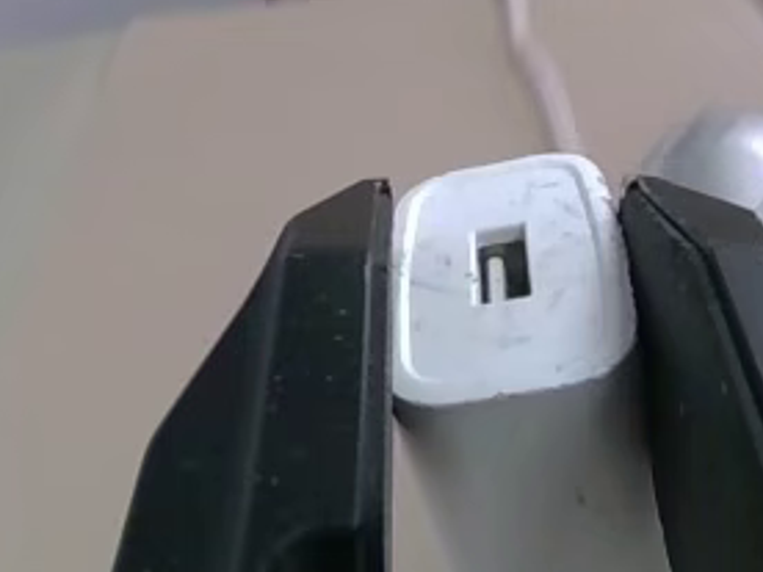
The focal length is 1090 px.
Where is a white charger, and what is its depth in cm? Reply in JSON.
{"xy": [534, 424], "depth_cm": 8.2}
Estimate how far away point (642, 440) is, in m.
0.086
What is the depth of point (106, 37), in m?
0.752
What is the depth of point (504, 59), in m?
0.626
